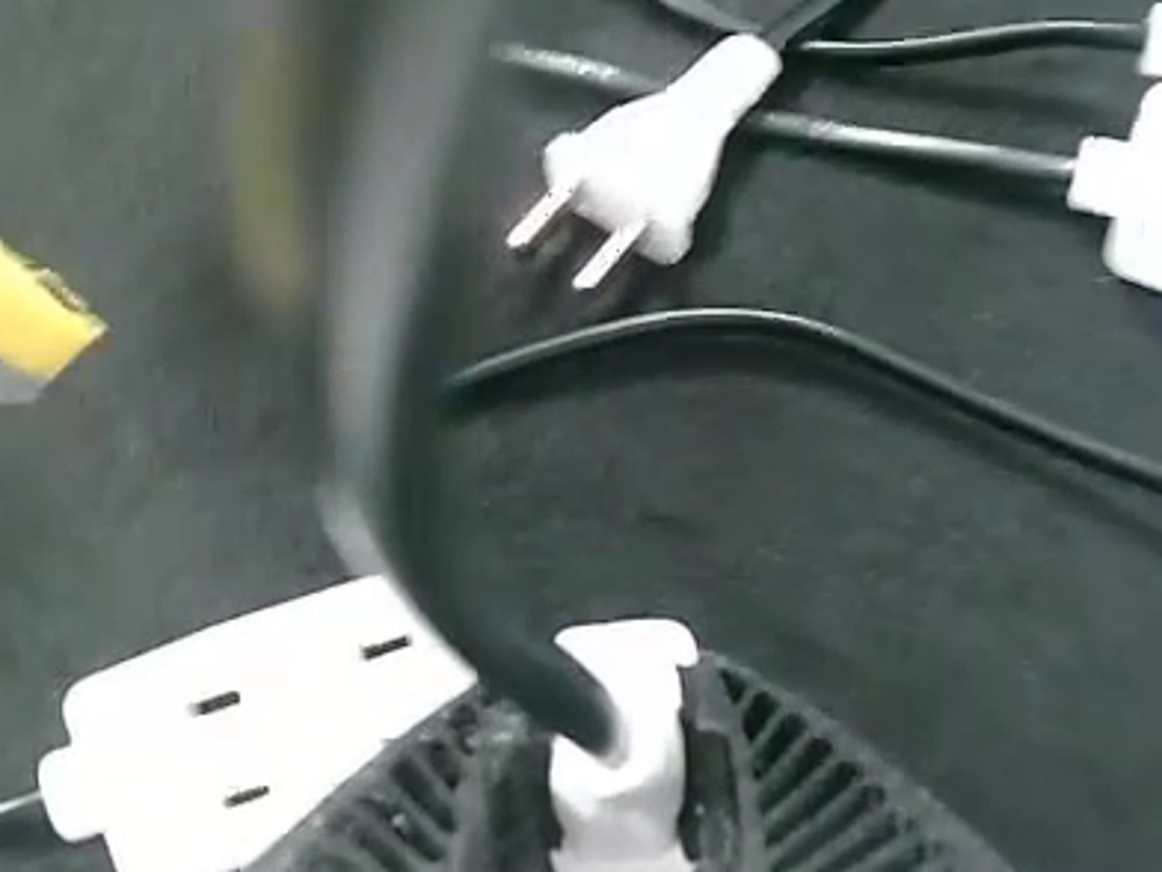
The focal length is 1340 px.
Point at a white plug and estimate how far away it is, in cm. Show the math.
Position in the image: (629, 814)
Edge pixels: (549, 753), (686, 755)
Size in the image = sqrt((686 - 549)^2 + (755 - 753)^2) = 137 px
True size ≈ 1.2 cm
Distance from the camera = focal length * true size / size in the image = 1340 * 1.2 / 137 = 11.7 cm
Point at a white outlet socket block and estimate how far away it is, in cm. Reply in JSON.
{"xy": [244, 734], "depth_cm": 16.8}
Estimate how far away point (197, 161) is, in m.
0.22
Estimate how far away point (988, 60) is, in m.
0.22
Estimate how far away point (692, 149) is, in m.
0.20
